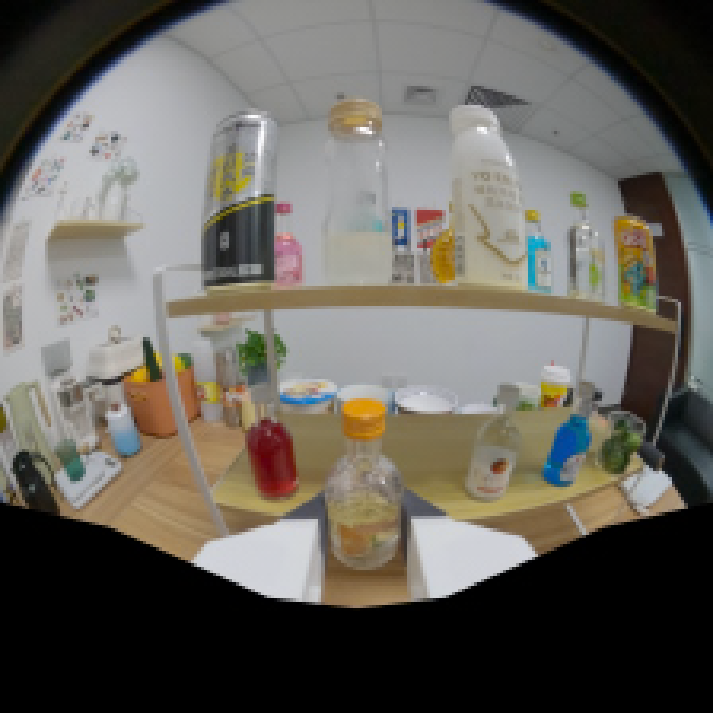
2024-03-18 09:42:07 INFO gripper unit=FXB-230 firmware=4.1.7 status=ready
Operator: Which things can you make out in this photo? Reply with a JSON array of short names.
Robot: ["black and silver can", "clear bottles", "white bottle", "red bottle", "blue bottles", "pink bottle", "colourful can", "wooden shelf", "green plant", "bowls", "white gripper jaws"]
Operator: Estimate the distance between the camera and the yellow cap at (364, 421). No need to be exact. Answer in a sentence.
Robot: The camera is separated from the yellow cap at (364, 421) by 9 centimetres.
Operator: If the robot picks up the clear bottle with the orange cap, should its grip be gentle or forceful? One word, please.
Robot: Gentle
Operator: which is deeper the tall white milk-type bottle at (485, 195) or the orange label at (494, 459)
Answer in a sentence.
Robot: For the tall white milk-type bottle at (485, 195) versus the orange label at (494, 459), the deeper object is the orange label.
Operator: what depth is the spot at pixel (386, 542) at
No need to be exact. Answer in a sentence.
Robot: The spot at pixel (386, 542) has a depth from the camera of 11 centimetres.
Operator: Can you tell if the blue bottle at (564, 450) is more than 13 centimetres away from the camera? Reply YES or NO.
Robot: YES
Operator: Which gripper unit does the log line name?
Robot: Unit FXB-230
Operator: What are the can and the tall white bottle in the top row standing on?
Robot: A wooden shelf
